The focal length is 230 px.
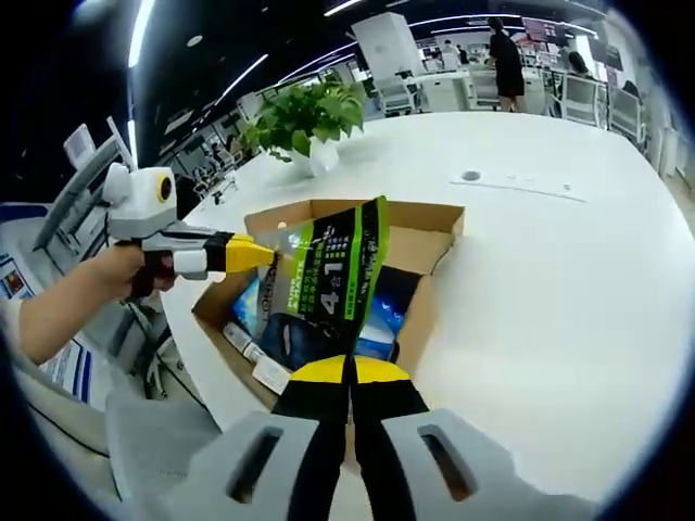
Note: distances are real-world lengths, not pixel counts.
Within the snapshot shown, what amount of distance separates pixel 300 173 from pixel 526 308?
0.785 metres

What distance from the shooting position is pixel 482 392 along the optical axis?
0.162m

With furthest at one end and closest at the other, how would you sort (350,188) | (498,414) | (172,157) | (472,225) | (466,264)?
(172,157) → (350,188) → (472,225) → (466,264) → (498,414)

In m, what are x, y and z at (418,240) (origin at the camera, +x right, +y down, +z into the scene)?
(0.100, -0.023, 0.314)

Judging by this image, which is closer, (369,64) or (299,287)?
(299,287)

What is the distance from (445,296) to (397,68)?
5455 mm

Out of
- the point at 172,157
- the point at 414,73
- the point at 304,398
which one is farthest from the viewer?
the point at 172,157

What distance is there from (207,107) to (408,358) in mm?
7156

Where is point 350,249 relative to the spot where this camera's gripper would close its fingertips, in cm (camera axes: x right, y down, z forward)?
(-1.0, -6.0, 2.0)

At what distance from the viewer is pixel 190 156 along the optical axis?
4.821m

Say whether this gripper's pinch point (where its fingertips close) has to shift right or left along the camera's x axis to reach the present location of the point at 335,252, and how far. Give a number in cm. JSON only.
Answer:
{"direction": "left", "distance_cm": 2.0}

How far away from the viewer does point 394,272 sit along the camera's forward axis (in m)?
0.203

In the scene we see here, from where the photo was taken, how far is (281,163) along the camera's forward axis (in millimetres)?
1012

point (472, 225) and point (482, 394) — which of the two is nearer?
point (482, 394)

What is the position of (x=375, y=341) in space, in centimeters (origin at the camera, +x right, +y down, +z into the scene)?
(2.4, 7.5, 19.2)

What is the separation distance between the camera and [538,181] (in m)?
0.312

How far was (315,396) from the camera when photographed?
0.232 feet

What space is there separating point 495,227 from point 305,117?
0.527 metres

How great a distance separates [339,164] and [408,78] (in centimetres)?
286.6

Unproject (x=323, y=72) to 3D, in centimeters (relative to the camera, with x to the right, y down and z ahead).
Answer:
(-67.1, -491.8, 461.0)

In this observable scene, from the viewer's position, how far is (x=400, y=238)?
33.1cm

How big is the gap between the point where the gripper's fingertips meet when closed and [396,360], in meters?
0.043

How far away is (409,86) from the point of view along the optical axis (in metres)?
2.419

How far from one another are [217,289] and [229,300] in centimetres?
2.8

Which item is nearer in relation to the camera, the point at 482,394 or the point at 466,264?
the point at 482,394

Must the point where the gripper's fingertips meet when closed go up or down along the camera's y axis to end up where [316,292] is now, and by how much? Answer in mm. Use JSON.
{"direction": "up", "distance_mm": 30}

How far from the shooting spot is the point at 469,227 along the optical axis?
0.312 meters
